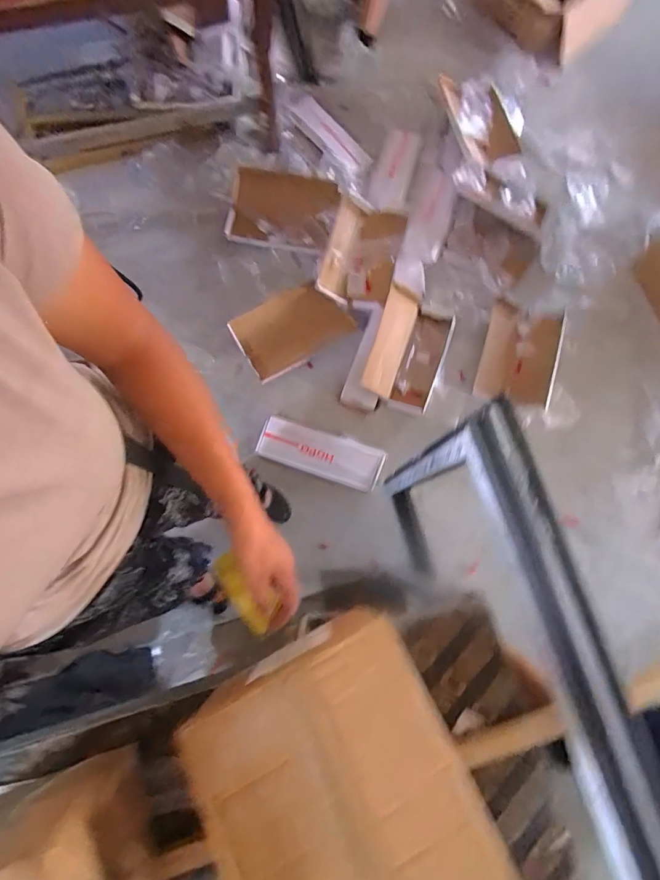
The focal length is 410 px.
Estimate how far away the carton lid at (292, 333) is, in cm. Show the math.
Edges: (249, 362), (344, 308)
True span ≈ 38.8 cm
Span in the image = √((344 - 249)² + (362 - 308)²) = 109 px
Distance from the camera = focal length · true span / span in the image = 410 · 38.8 / 109 = 145.9 cm
